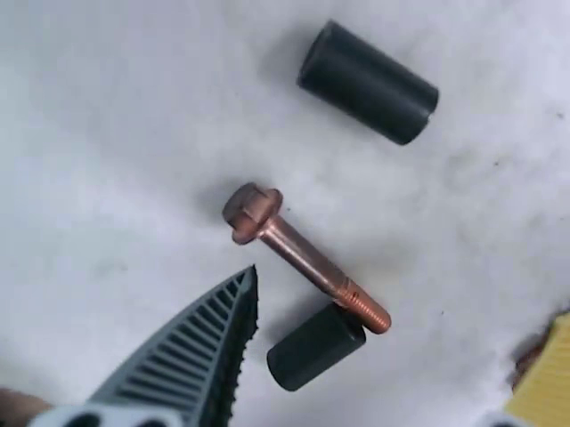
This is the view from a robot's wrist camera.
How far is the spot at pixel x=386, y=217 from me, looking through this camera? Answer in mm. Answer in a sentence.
The depth is 140 millimeters.
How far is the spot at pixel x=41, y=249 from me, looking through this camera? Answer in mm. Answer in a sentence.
The depth is 146 millimeters.
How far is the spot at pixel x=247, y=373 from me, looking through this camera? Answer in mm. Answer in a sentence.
The depth is 170 millimeters.
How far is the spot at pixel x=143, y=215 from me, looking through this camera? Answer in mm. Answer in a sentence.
The depth is 141 millimeters.
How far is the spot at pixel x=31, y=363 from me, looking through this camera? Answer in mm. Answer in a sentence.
The depth is 166 millimeters.
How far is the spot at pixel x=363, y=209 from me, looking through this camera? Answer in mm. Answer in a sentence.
The depth is 139 millimeters.
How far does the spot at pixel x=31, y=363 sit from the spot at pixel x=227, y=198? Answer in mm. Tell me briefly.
111 millimeters
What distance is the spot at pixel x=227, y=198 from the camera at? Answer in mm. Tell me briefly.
Estimated at 141 millimeters.
